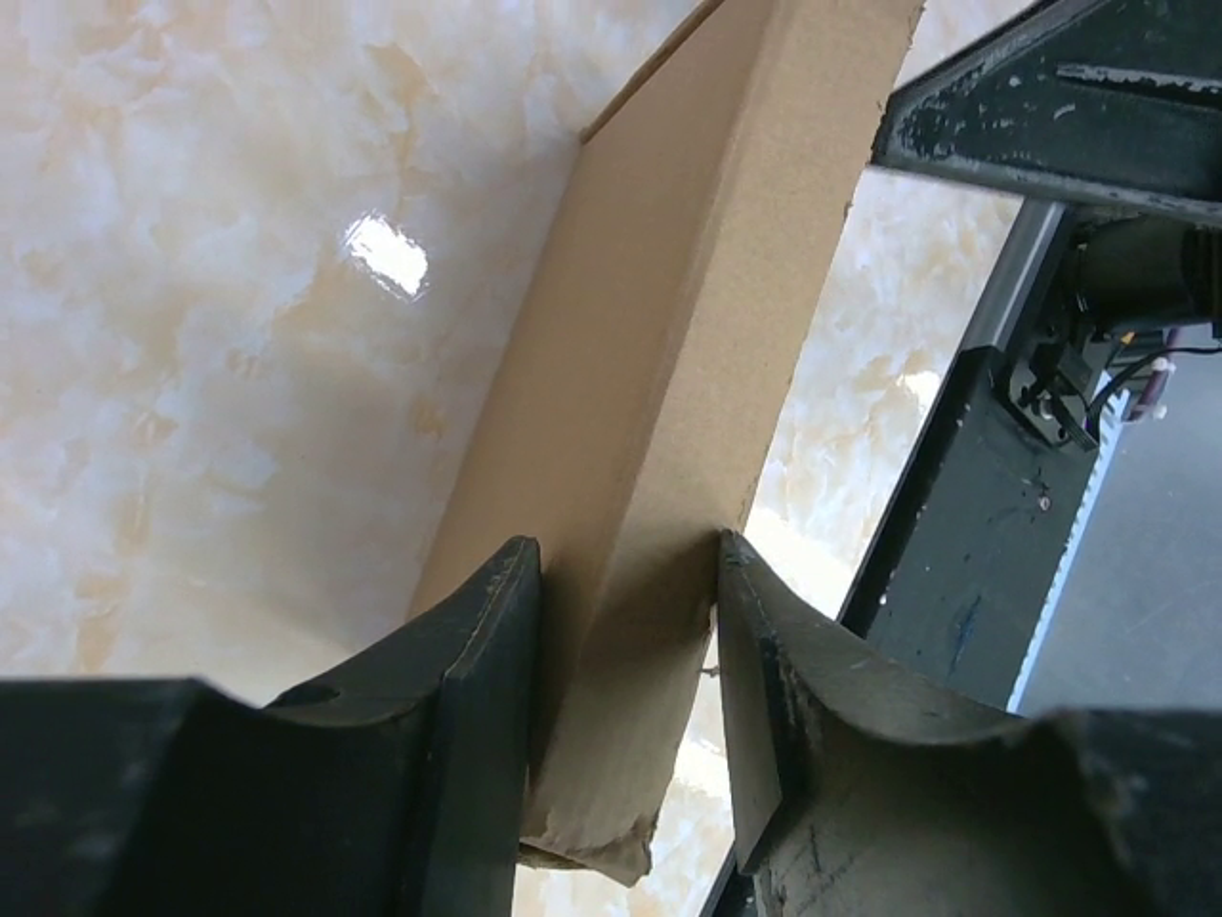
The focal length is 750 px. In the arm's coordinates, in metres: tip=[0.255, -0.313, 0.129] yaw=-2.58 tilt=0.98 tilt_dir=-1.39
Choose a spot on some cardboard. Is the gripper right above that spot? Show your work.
Cardboard: at (625, 428)
Spot straight below the gripper: (625, 555)
Error right in the picture ~ -0.003 m
Error up in the picture ~ 0.025 m
Picture right, in the arm's axes = (cos(yaw), sin(yaw)) = (cos(-2.58), sin(-2.58)) = (-0.846, -0.533)
Picture up, in the arm's axes = (-sin(yaw), cos(yaw)) = (0.533, -0.846)
Move = error right * picture right + error up * picture up = -0.003 * (-0.846, -0.533) + 0.025 * (0.533, -0.846) = (0.016, -0.020) m
Goal = tip + move = (0.255, -0.313) + (0.016, -0.020) = (0.271, -0.333) m
Distance to move = sqrt(0.016**2 + (-0.020)**2) = 0.026 m
Lined up (within 0.02 m)? 0.026 >= 0.02, so no
